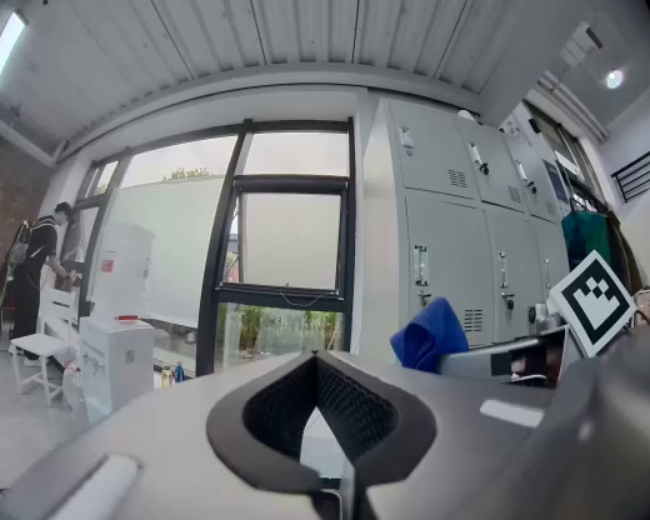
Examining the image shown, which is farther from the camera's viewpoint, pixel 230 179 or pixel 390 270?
pixel 230 179

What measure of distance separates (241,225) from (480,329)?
5.066 feet

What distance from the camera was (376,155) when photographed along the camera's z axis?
73.7 cm

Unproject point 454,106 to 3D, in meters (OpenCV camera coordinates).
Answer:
(1.267, -1.486, 1.338)

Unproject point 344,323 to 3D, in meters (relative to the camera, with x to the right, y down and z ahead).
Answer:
(0.124, 0.399, 1.154)

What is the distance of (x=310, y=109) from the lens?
139.5 cm

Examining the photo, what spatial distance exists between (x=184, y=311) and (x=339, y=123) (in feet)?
6.703

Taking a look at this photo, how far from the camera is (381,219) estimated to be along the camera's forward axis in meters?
0.662

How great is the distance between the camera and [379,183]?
27.39 inches

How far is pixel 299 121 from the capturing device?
59.20 inches

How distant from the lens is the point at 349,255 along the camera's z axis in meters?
1.192

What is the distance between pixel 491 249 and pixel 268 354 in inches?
54.04

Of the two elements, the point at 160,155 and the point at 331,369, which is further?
the point at 160,155

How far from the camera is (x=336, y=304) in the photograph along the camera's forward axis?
1.153 meters

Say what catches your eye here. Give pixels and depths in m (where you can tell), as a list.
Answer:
- window (290,238)
- cloth (429,334): 0.158 m

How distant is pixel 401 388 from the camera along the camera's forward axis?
0.211 feet

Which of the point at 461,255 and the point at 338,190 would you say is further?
the point at 338,190

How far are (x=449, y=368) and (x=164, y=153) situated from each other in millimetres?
2562
